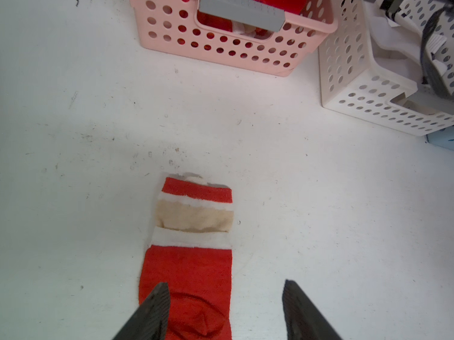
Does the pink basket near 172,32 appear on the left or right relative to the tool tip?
left
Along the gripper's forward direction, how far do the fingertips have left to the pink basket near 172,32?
18.9 centimetres
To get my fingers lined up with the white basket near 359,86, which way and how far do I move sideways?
15.6 centimetres right
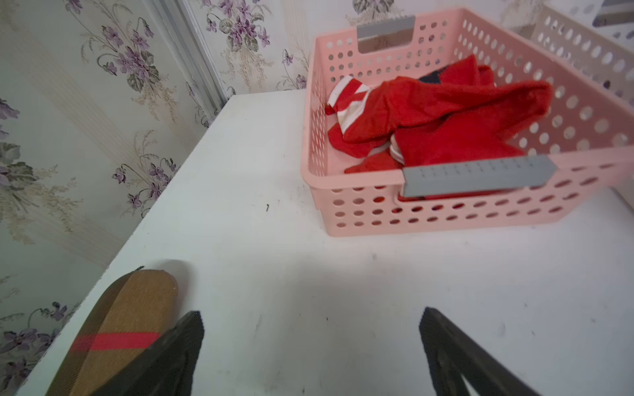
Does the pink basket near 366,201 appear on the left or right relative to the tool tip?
right
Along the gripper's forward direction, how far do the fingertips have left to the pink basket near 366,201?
7.9 centimetres
